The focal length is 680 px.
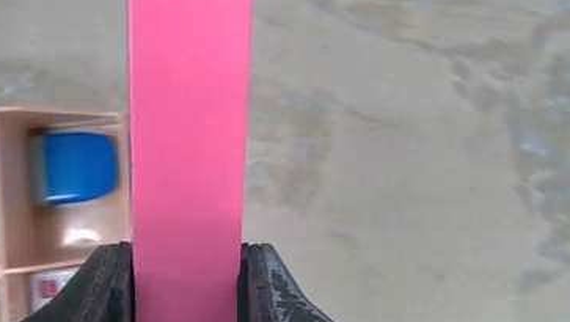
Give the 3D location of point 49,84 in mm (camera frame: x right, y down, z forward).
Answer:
(-152, -50, 422)

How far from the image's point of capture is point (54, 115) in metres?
0.364

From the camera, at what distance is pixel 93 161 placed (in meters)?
0.398

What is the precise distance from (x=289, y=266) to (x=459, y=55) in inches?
7.15

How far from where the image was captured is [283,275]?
0.120m

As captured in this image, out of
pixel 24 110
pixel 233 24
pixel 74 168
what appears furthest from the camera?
pixel 74 168

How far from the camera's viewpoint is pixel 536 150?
1.536 feet

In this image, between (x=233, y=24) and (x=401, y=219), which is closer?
(x=233, y=24)

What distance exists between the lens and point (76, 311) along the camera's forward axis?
9.8 cm

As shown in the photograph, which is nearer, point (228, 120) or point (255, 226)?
point (228, 120)

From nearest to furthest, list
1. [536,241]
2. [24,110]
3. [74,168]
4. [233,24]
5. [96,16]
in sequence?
1. [233,24]
2. [24,110]
3. [74,168]
4. [96,16]
5. [536,241]

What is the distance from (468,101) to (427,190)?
0.220 feet

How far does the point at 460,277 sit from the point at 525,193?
71mm

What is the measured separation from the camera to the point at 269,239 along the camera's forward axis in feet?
1.435

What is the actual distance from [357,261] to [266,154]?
91 millimetres

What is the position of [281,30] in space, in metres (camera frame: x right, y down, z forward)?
(-0.003, -0.087, 0.448)

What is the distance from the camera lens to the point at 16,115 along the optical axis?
349mm

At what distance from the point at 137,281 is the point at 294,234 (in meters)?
0.324

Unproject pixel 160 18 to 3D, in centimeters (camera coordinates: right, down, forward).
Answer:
(-1.9, -2.2, 10.1)

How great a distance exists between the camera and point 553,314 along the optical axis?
0.462 m

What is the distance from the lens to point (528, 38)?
1.552 ft

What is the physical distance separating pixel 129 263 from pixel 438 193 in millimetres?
357

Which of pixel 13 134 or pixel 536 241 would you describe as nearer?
pixel 13 134
